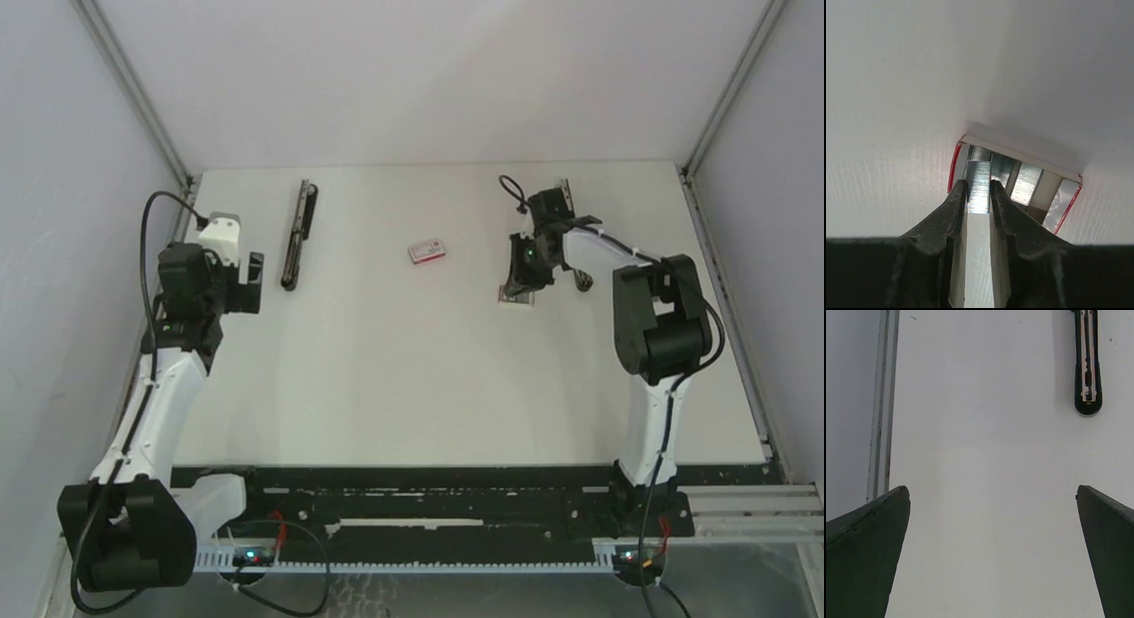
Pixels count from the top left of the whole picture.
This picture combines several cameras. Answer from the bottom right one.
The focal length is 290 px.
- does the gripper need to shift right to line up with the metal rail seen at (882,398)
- No.
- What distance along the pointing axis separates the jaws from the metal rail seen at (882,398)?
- 10.0 inches.
